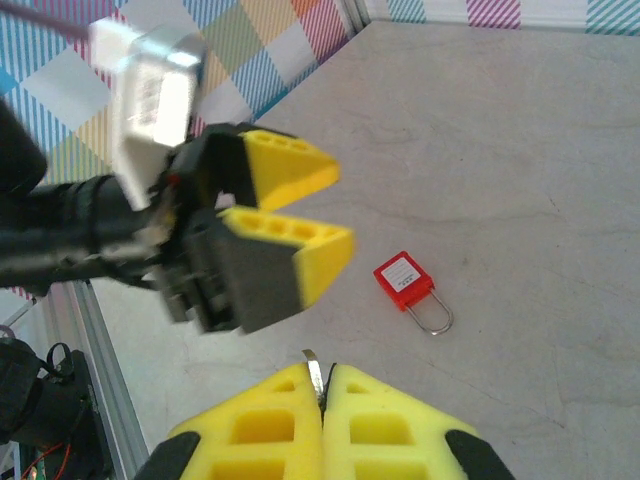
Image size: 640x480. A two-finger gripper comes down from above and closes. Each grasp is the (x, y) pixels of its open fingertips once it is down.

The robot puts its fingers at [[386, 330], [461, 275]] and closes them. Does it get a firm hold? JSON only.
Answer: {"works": false, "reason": "slips"}

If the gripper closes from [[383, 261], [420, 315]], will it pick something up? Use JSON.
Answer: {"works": true}

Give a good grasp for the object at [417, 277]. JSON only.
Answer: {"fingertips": [[379, 301], [430, 265]]}

